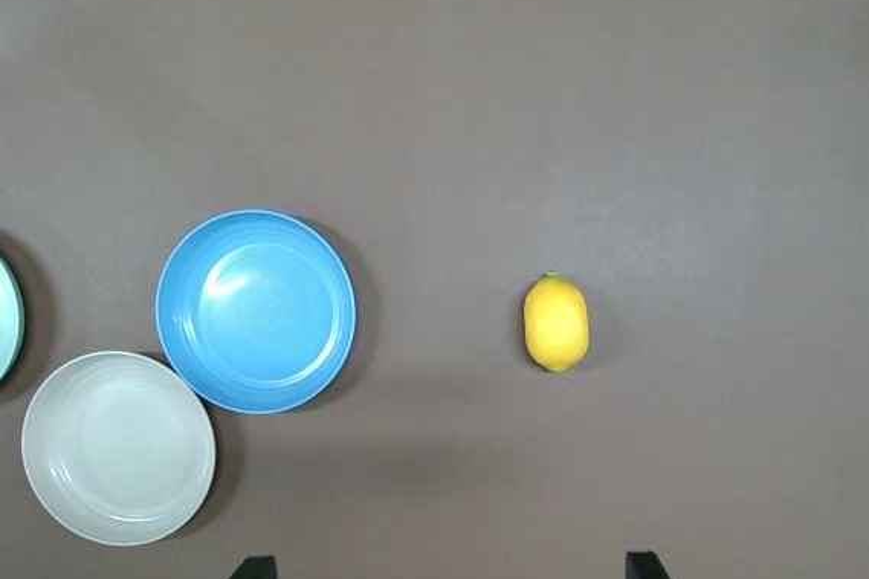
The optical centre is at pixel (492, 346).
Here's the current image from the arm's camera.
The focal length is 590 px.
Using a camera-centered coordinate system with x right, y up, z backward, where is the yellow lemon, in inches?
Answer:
2.3, 0.8, -20.5
